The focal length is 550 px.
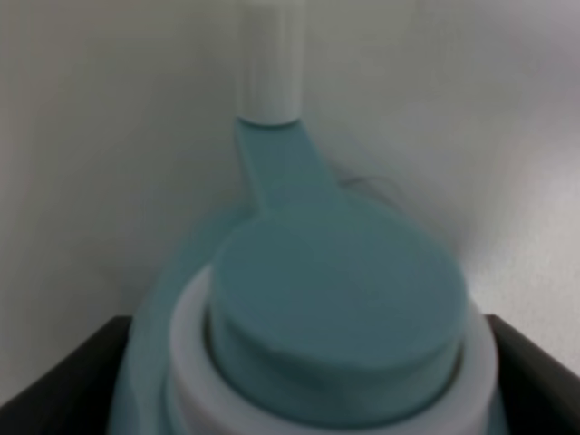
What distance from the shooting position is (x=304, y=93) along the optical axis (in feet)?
0.387

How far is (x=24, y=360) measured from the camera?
0.143 metres

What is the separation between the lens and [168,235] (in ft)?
0.425

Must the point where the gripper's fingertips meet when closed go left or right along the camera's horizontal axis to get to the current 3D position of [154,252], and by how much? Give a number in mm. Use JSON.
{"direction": "left", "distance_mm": 35}

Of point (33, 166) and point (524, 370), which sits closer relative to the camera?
point (524, 370)

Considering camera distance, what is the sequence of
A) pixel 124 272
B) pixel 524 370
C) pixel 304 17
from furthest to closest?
pixel 124 272, pixel 304 17, pixel 524 370

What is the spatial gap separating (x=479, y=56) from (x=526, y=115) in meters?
0.016

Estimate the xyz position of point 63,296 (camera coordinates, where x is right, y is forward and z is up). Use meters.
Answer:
(-0.056, 0.136, -0.019)

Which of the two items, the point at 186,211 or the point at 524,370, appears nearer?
the point at 524,370

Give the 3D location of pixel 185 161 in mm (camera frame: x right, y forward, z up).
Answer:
(-24, 124, 13)

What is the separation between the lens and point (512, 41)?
0.113 meters

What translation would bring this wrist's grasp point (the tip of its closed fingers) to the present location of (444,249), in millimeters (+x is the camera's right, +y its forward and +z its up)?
(31, 3, 23)

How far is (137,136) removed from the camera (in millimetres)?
123

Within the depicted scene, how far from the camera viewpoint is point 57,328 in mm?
139

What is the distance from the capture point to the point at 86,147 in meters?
0.125

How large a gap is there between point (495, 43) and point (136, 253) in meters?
0.091

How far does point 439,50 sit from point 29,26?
0.086 meters

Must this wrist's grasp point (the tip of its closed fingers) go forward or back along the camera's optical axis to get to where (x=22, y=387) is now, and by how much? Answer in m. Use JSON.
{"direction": "forward", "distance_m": 0.025}

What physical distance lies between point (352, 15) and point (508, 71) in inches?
1.35

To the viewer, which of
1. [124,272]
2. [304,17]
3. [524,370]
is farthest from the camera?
[124,272]

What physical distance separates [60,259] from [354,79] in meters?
0.081

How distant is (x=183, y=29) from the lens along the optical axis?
11.6 cm

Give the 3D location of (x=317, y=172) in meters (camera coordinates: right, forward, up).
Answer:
(0.005, 0.117, 0.010)

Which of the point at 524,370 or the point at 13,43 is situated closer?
the point at 524,370

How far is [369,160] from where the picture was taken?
12.2cm

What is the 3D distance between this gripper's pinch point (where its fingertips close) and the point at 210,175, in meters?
0.045

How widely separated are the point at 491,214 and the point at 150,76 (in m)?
0.081
